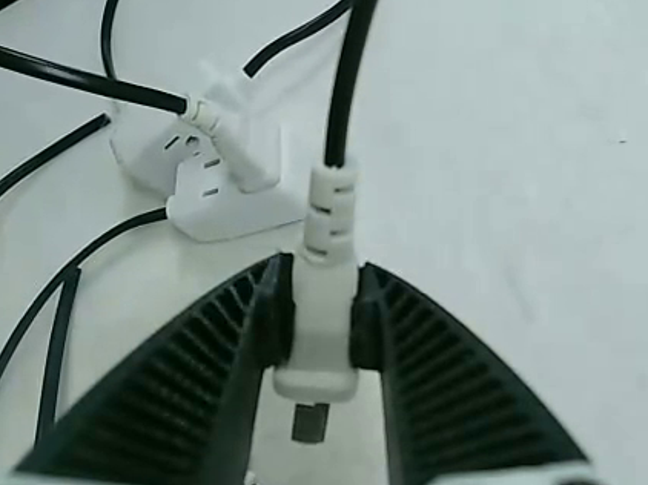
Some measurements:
How much farther away does point column 372, row 145 sit than point column 220, row 452? Give it in inches.
=> 5.6
Q: distance between point column 220, row 452 and point column 372, row 145? Give it in inches.
=> 6.2
Okay, how far behind point column 622, row 432 does point column 570, row 82 sit? Give it in inches.
=> 1.7
Is it the case that point column 220, row 37 lies farther from the camera than point column 505, row 321?
=> yep
